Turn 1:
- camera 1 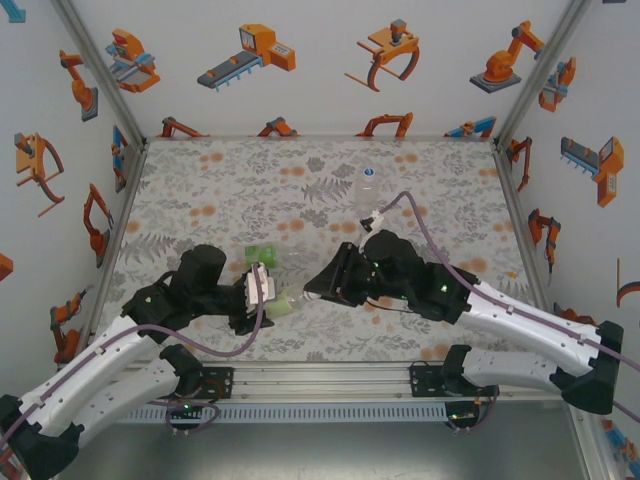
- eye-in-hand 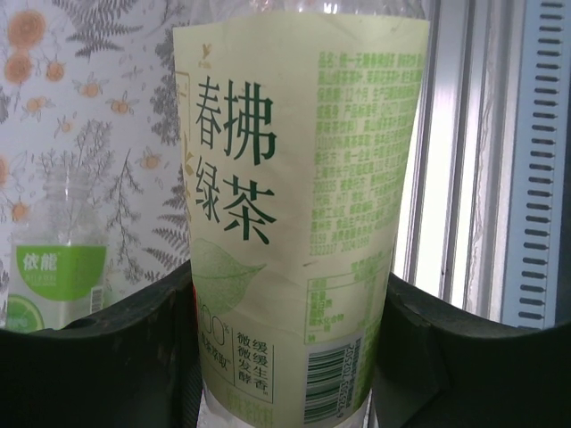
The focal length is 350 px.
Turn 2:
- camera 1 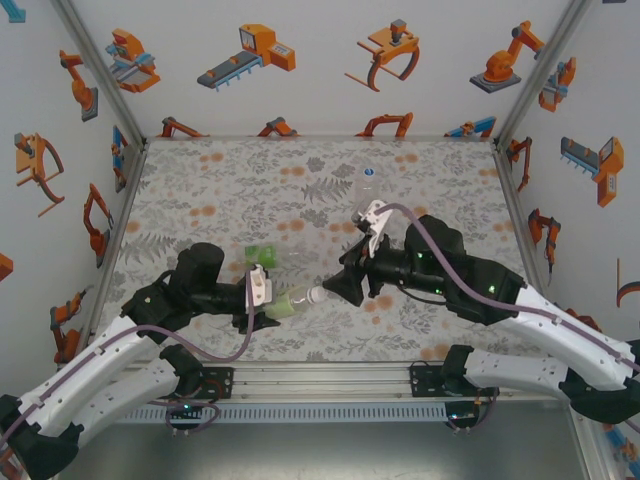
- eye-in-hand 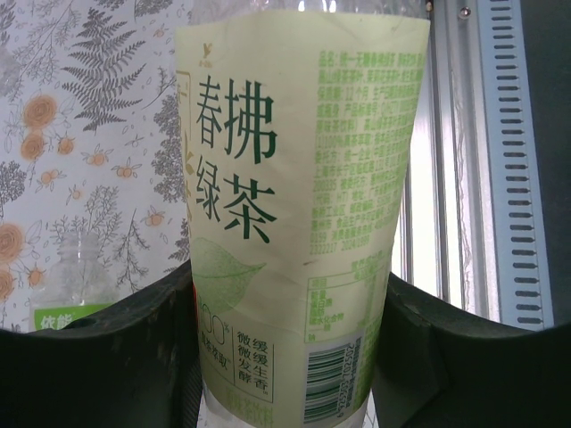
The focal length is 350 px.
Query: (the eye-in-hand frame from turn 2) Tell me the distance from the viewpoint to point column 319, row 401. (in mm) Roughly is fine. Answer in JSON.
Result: {"answer_mm": 86}
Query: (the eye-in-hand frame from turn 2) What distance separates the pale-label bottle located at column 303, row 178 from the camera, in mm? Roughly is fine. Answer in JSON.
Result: {"answer_mm": 63}
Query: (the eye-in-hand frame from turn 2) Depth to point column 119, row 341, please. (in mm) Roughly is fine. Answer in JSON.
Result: {"answer_mm": 63}
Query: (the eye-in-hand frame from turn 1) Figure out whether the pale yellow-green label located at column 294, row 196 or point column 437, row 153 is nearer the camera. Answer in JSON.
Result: {"answer": "pale yellow-green label located at column 294, row 196"}
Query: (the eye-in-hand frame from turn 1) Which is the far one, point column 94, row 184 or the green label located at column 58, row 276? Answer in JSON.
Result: {"answer": "point column 94, row 184"}
